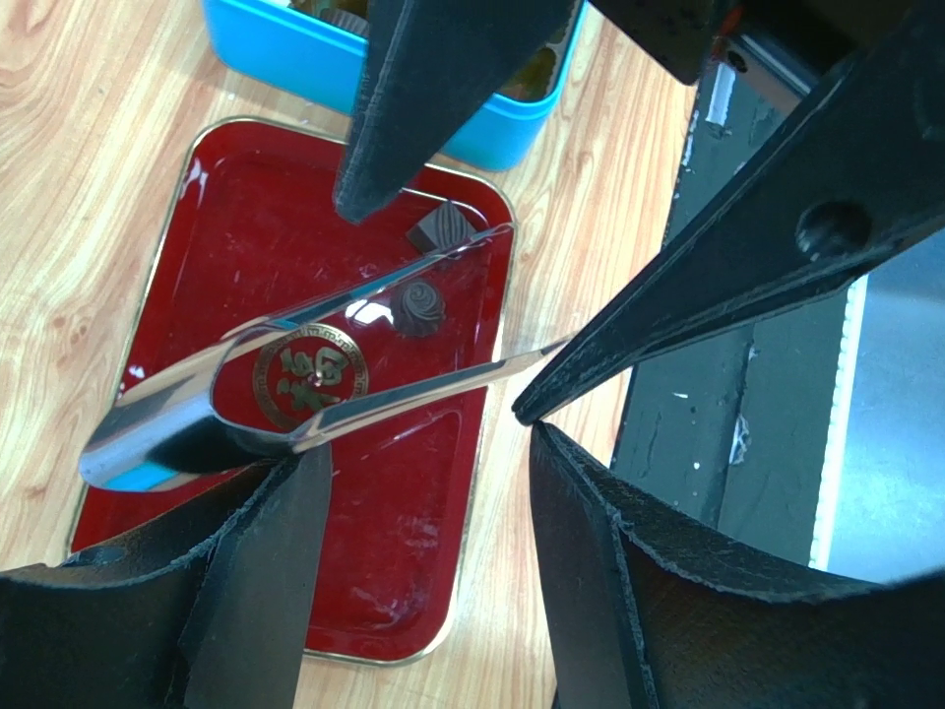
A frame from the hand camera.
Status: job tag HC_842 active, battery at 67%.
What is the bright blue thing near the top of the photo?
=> It is a blue open-topped container with some items inside.
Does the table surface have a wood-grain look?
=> Yes, it does.
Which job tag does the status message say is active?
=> HC_842
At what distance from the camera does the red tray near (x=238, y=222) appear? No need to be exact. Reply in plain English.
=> The distance between the camera and the red tray near (x=238, y=222) comes out to 32 centimeters.
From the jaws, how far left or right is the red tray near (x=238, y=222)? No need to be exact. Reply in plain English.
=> Compared with the fingertips, the red tray near (x=238, y=222) sits off to the side by 10 centimeters left.
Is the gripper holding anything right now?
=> Yes, it appears to be holding a pair of shiny metal tongs.
